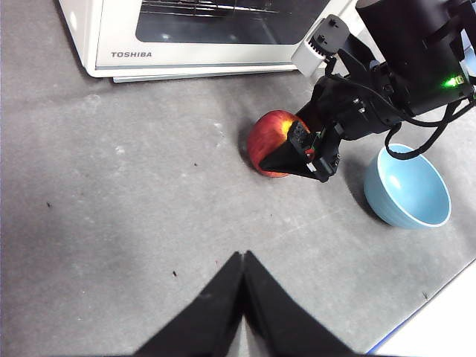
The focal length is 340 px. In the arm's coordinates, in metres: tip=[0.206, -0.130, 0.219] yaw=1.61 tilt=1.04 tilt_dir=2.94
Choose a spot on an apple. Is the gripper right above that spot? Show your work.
Apple: pixel (268, 134)
Where the gripper would land: (152, 353)
Error right in the picture ≈ 0.084 m
Error up in the picture ≈ 0.211 m
Picture right, in the arm's axes = (cos(yaw), sin(yaw)) = (cos(1.61), sin(1.61)) = (-0.039, 0.999)
Picture up, in the arm's axes = (-sin(yaw), cos(yaw)) = (-0.999, -0.039)
Move = error right × picture right + error up × picture up = 0.084 × (-0.039, 0.999) + 0.211 × (-0.999, -0.039) = (-0.214, 0.076) m
Goal = tip + move = (0.206, -0.130) + (-0.214, 0.076) = (-0.008, -0.054) m
Distance to move = √((-0.214)² + 0.076²) = 0.227 m
Lined up (within 0.02 m)? 0.227 ≥ 0.02, so no
